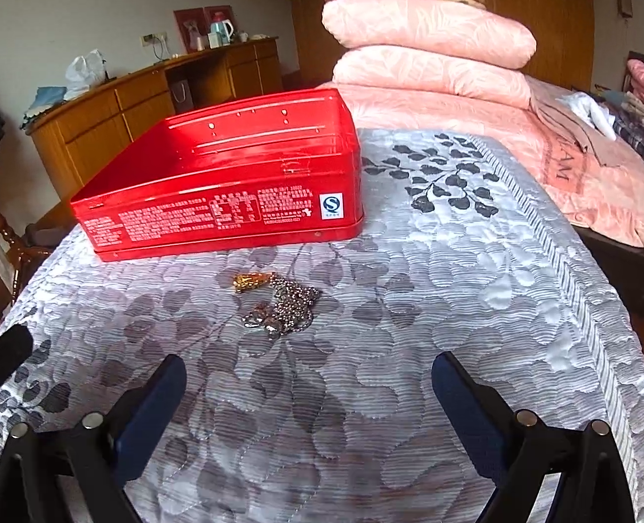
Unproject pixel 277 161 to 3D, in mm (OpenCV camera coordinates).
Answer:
(-27, -62, 180)

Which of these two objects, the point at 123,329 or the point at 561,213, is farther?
the point at 561,213

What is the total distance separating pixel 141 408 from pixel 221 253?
0.553 feet

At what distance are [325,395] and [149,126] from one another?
6.033ft

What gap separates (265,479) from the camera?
4.25 inches

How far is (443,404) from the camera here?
0.094 meters

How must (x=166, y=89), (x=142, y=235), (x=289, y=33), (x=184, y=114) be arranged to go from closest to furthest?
(x=142, y=235) → (x=184, y=114) → (x=166, y=89) → (x=289, y=33)

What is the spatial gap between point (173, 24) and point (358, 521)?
2847 mm

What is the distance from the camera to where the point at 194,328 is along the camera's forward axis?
0.573 ft

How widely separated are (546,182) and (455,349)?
70.7 cm

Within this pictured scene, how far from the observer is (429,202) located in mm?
252

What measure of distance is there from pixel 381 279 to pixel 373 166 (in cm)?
16.3

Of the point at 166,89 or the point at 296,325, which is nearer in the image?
the point at 296,325

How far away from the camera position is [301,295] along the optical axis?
18.7 centimetres

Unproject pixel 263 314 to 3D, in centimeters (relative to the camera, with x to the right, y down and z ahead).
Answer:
(-3.5, 3.2, 18.0)

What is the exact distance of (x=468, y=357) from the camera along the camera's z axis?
143mm

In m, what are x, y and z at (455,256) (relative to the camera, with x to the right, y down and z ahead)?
(0.094, -0.004, 0.200)

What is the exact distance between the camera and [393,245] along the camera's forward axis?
0.214 m

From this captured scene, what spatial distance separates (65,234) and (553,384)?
6.052 feet

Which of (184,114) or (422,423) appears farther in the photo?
(184,114)

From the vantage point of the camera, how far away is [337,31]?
752 millimetres

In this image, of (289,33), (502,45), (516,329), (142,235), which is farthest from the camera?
(289,33)

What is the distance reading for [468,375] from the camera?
0.277ft
